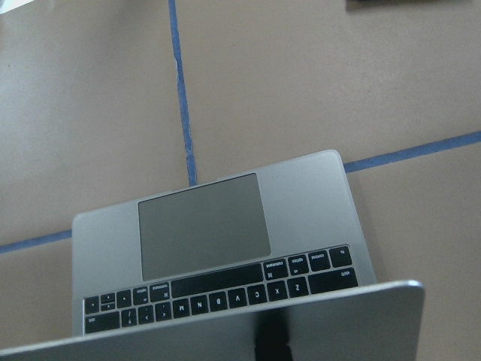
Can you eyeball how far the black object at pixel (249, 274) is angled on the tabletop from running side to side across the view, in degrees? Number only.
10
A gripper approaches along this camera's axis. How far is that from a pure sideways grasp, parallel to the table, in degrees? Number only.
66
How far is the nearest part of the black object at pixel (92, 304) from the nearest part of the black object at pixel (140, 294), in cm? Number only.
4.1
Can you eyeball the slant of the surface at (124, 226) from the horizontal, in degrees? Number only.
0
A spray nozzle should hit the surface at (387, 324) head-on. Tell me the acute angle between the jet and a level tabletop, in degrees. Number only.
30
